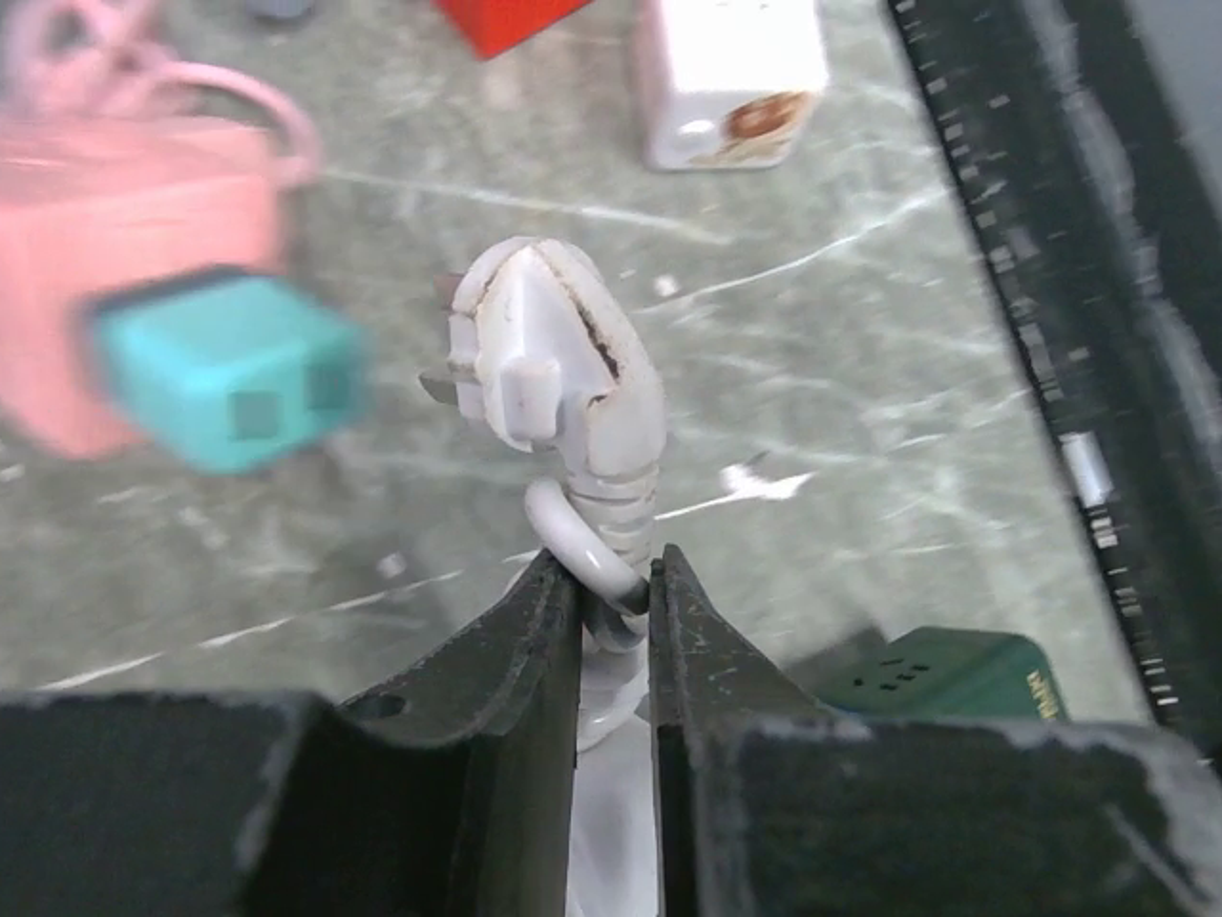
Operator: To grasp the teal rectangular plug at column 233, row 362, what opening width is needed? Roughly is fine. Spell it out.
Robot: six centimetres
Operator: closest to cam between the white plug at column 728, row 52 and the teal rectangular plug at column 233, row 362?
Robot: the teal rectangular plug
